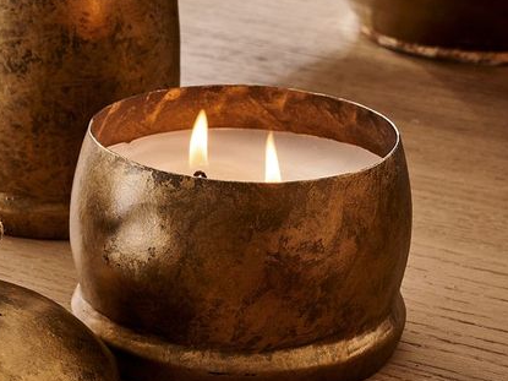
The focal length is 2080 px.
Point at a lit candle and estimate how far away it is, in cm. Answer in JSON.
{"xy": [246, 154], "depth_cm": 85.3}
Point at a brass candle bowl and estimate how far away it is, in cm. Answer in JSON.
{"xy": [241, 252], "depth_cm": 76.3}
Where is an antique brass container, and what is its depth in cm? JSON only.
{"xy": [48, 10], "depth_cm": 88.9}
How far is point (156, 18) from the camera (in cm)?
91.4
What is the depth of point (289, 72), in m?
1.15
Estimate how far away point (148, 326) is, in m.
0.79
